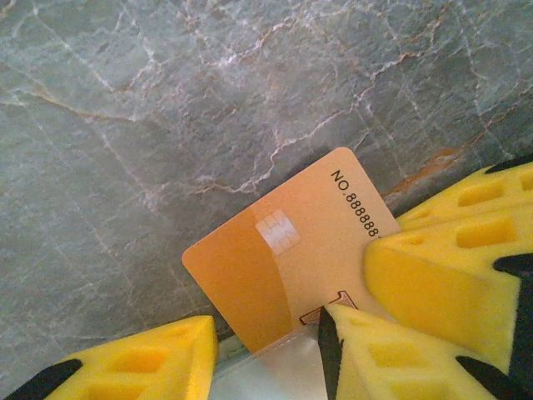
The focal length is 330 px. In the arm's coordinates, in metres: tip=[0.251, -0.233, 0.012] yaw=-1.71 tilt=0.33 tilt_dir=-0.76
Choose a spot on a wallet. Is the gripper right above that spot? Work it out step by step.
Wallet: pixel (266, 376)
Where the gripper would land: (266, 322)
Gap right in the image ≈ 0.000 m
Gap up in the image ≈ -0.017 m
Image right, in the arm's axes = (cos(yaw), sin(yaw)) = (cos(-1.71), sin(-1.71)) = (-0.139, -0.990)
Image up, in the arm's axes = (-sin(yaw), cos(yaw)) = (0.990, -0.139)
Move = gap right × image right + gap up × image up = 0.000 × (-0.139, -0.990) + (-0.017) × (0.990, -0.139) = (-0.017, 0.002) m
Target = tip + move = (0.251, -0.233) + (-0.017, 0.002) = (0.234, -0.231) m
Distance to move = √((-0.017)² + 0.002²) = 0.017 m
Lined up (within 0.02 m)? 0.017 < 0.02, so yes
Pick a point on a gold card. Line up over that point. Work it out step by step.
Gold card: pixel (283, 251)
Where the gripper would land: (266, 322)
Gap right in the image ≈ 0.005 m
Gap up in the image ≈ 0.021 m
Image right, in the arm's axes = (cos(yaw), sin(yaw)) = (cos(-1.71), sin(-1.71)) = (-0.139, -0.990)
Image up, in the arm's axes = (-sin(yaw), cos(yaw)) = (0.990, -0.139)
Move = gap right × image right + gap up × image up = 0.005 × (-0.139, -0.990) + 0.021 × (0.990, -0.139) = (0.020, -0.008) m
Target = tip + move = (0.251, -0.233) + (0.020, -0.008) = (0.271, -0.241) m
Distance to move = √(0.020² + (-0.008)²) = 0.022 m
Lined up to begin with (within 0.02 m)? 0.022 ≥ 0.02, so no
